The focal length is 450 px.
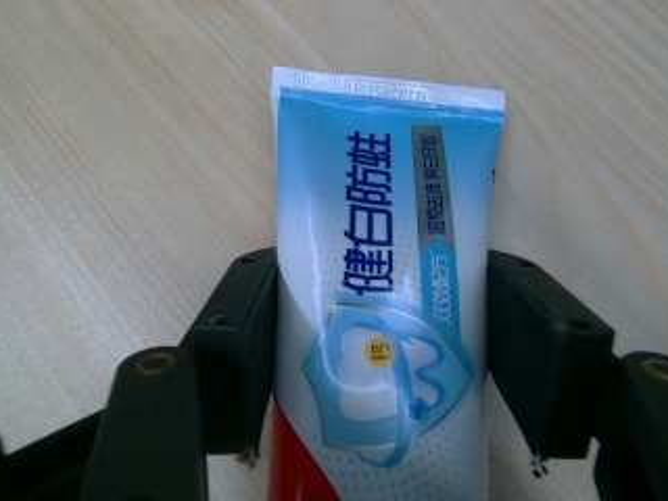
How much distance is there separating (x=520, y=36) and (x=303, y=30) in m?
0.062

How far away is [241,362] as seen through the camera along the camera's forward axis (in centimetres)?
6.7

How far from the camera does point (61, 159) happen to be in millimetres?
120

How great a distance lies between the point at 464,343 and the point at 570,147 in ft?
0.244

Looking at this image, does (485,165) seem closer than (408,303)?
No

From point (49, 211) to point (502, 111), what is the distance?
0.395 feet

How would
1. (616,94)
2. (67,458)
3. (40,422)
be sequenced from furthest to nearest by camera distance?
1. (616,94)
2. (40,422)
3. (67,458)

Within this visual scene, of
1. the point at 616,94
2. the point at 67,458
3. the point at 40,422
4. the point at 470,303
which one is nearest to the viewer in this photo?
the point at 67,458

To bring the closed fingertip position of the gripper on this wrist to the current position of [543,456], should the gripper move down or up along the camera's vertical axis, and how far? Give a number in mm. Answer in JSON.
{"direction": "down", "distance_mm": 25}

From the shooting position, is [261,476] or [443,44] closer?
[261,476]

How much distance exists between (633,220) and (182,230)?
0.116 meters

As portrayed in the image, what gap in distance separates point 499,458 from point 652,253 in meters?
0.065

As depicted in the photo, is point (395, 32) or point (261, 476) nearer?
point (261, 476)

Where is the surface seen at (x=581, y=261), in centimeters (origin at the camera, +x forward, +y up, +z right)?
(11.4, -0.3, 6.3)

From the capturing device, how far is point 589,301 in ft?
0.367

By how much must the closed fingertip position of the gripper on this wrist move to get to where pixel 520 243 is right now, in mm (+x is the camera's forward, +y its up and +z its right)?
(3, 10, 39)

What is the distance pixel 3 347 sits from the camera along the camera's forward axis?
109 mm

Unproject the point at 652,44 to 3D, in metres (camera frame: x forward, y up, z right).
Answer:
(0.128, 0.059, 0.091)

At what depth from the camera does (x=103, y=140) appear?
0.121 m

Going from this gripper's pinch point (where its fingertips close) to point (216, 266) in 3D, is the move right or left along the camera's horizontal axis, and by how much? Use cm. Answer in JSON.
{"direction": "left", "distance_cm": 3.9}

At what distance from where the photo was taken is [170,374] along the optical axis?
6.2 cm

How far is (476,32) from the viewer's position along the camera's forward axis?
0.129 metres

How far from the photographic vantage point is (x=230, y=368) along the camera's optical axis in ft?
0.222

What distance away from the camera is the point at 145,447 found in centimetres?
5.0

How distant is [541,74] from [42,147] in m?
0.138

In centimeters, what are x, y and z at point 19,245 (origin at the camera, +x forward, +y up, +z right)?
(11.4, 0.1, -8.0)

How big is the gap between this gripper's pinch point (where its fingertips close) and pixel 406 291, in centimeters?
2.8
